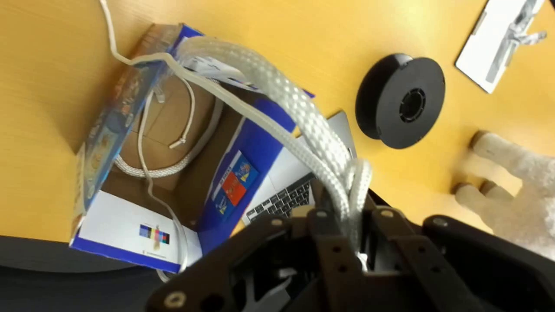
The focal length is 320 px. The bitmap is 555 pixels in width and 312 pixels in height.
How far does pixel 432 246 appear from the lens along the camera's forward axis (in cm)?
9.9

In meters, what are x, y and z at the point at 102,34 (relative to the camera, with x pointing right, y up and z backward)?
(-0.246, 0.173, -0.445)

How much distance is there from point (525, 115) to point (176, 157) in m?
1.095

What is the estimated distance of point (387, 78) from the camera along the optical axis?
631 millimetres

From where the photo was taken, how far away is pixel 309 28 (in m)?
0.579

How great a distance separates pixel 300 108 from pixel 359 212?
53mm

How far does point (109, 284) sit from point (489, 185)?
3.825 feet

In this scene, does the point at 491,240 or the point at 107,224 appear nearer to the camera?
the point at 491,240

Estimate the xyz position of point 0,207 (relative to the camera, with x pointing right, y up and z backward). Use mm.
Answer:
(-411, -74, -470)

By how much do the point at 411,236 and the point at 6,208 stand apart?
58.3 centimetres

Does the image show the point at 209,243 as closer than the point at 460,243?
No

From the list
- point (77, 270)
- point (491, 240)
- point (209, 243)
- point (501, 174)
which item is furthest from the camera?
point (501, 174)

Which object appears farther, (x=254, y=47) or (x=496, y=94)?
(x=496, y=94)

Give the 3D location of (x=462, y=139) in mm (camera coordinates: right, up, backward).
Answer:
(535, 53, -928)

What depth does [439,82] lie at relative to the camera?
68.8 centimetres

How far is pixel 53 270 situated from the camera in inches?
24.81

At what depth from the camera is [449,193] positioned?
100.8cm

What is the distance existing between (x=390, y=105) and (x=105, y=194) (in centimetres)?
53.3

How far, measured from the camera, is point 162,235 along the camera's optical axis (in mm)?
386

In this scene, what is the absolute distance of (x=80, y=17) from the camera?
42.6 cm

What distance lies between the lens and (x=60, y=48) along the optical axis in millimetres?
431

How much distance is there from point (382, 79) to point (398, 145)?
155 mm

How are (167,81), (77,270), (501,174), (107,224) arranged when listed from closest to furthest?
1. (107,224)
2. (167,81)
3. (77,270)
4. (501,174)
